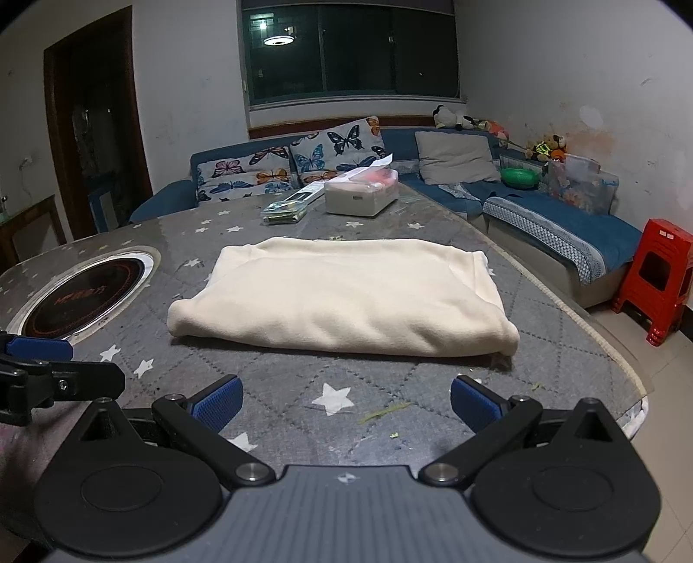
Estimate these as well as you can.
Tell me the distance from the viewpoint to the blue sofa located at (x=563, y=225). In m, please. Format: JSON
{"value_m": 1.25}

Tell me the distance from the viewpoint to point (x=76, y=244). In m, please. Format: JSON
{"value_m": 0.58}

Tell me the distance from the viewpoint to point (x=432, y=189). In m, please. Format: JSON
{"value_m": 1.85}

